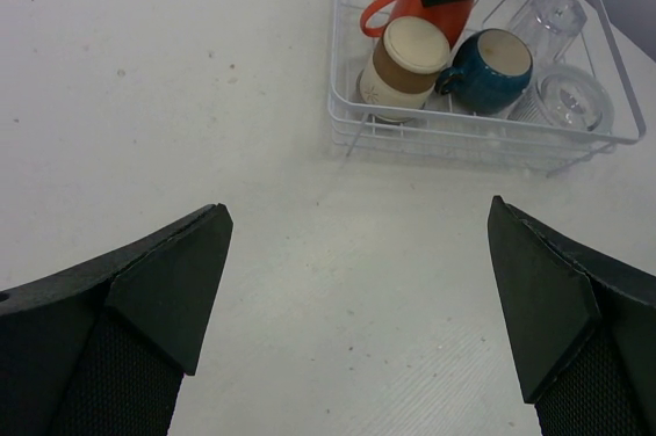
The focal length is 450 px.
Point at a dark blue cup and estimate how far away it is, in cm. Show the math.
Position in the image: (489, 75)
Opposite edges: (465, 105), (516, 36)
Apparent size = √((516 − 465)² + (105 − 36)²) = 86 px
True size ≈ 9.2 cm
Distance = focal length × true size ÷ apparent size = 450 × 9.2 ÷ 86 = 48.1 cm
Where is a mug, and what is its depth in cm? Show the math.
Position in the image: (409, 58)
Opposite edges: (374, 50), (434, 82)
Apparent size = √((434 − 374)² + (82 − 50)²) = 68 px
True size ≈ 6.3 cm
Distance = focal length × true size ÷ apparent size = 450 × 6.3 ÷ 68 = 41.7 cm
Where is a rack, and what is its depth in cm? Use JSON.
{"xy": [550, 145], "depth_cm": 50.6}
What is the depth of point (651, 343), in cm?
6.7
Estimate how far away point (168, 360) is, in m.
0.11
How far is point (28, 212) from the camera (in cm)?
37.0
